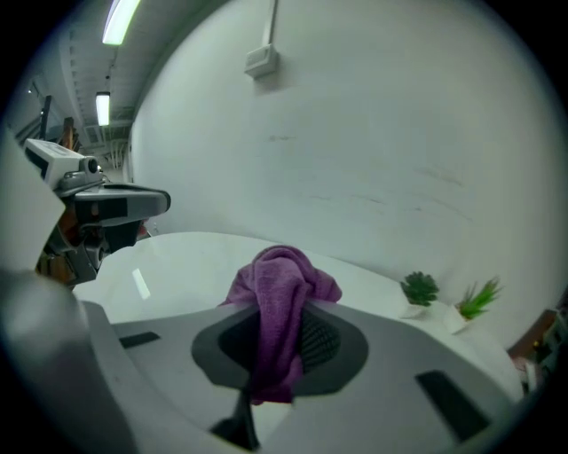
> Distance of pixel (269,214) from the lens? Roughly is fine. Don't use digits.
Forty-two centimetres.
> For this image, determine the depth of pixel (346,280). Roughly is fine. Don't use digits.
Twenty-nine centimetres.
> I need to know: is pixel (351,168) over 20 centimetres from the camera?
Yes.
> Which object has the greater depth, pixel (177,218) or pixel (353,113)?
Pixel (177,218).
> Work out which of pixel (352,306) and pixel (318,198) is closer to the camera.
Pixel (352,306).
> Report the point-to-point distance between pixel (351,168) and pixel (269,214). Roughly is fine. Don't use digits.
Twenty-seven centimetres.
